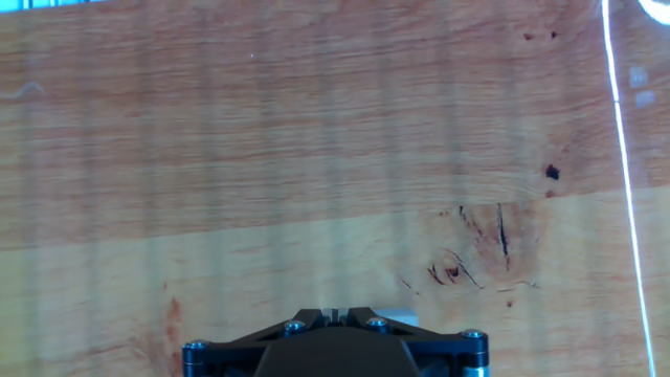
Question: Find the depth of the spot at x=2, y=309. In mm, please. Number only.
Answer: 299

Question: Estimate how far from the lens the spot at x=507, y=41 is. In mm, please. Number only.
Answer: 310

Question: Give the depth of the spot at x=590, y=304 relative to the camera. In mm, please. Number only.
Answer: 293

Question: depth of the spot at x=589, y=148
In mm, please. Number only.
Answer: 302

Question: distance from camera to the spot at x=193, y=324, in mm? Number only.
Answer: 296

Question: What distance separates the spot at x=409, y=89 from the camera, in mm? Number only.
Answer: 308

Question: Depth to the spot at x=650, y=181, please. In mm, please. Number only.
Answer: 300

